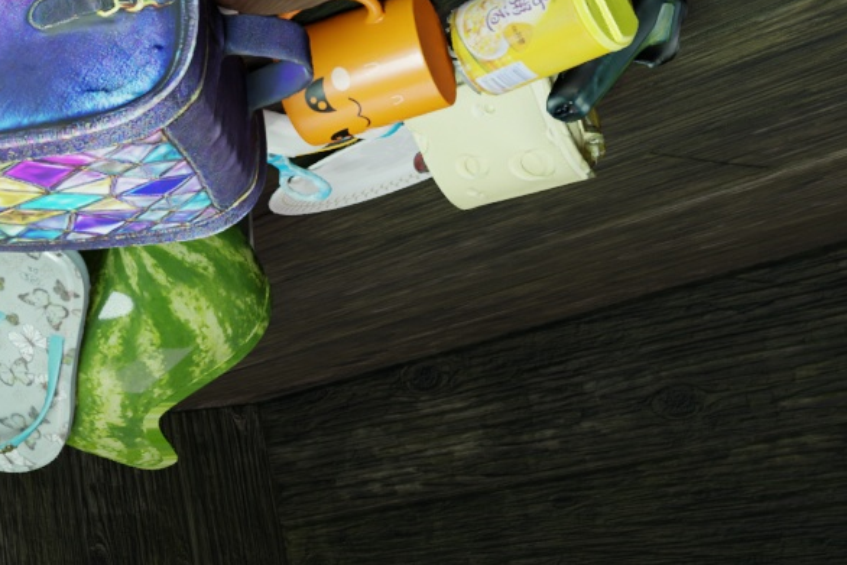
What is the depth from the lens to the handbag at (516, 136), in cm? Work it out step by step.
Edge pixels: (429, 174), (598, 132)
Actual size across the view ≈ 12.8 cm
Size in the image = √((598 - 429)² + (174 - 132)²) = 174 px
Focal length ≈ 1330 px
Depth = focal length × actual size / size in the image = 1330 × 12.8 / 174 = 97.8 cm
